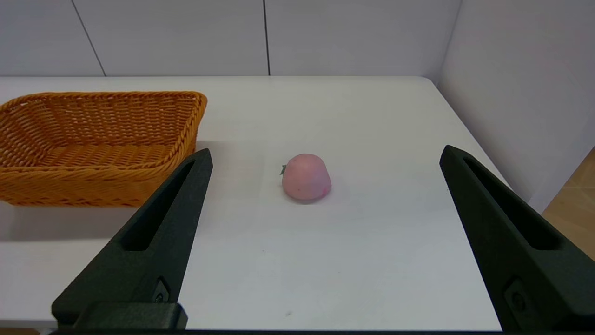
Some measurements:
Teleop here, how wide is the peach so I can set the jaws?
It measures about 6.0 cm.
What's the length of the vector from the peach @ (306, 177) to the basket @ (98, 140)?
The distance is about 35.8 cm.
Checking: how far is the peach from my camera right now?
The camera is 35.3 cm from the peach.
